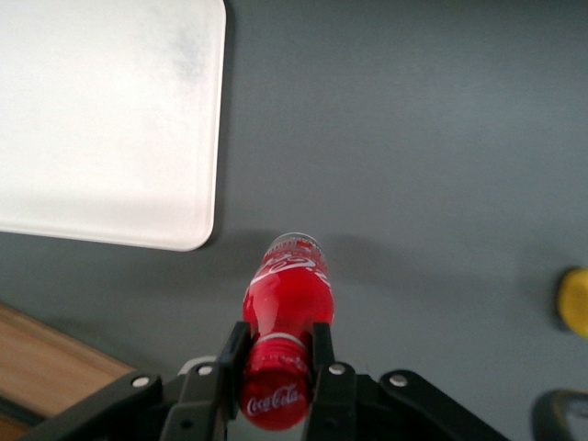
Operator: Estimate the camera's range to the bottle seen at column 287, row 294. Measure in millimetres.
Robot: Along the camera's viewing axis, the bottle seen at column 287, row 294 is 179 millimetres out.
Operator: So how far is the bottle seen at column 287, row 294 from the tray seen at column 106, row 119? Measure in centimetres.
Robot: In the real scene, the bottle seen at column 287, row 294 and the tray seen at column 106, row 119 are separated by 30.1 centimetres, point to point.
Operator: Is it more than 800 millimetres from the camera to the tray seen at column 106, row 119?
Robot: no
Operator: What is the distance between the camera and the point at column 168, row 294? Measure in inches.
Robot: From the viewpoint of this photo, the point at column 168, row 294 is 16.1 inches away.
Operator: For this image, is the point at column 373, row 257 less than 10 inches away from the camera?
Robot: no
